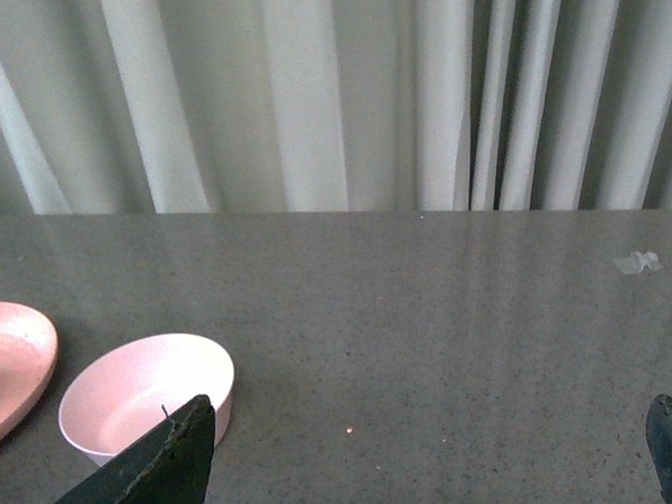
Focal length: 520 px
measured fingertip distance to the bowl at <148, 377> = 372 mm
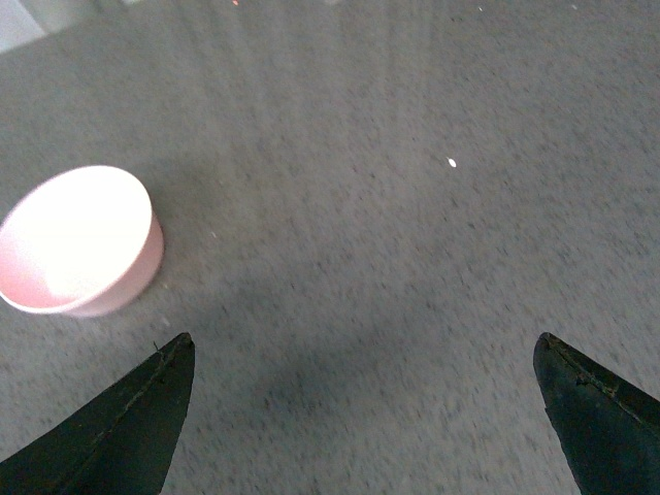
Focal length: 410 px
measured fingertip distance to the bowl at <80, 241> = 303 mm
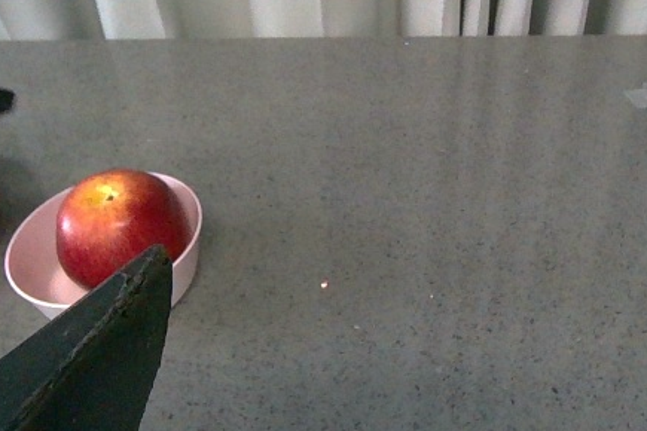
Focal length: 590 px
measured fingertip distance to the apple at <121, 211> = 288 mm
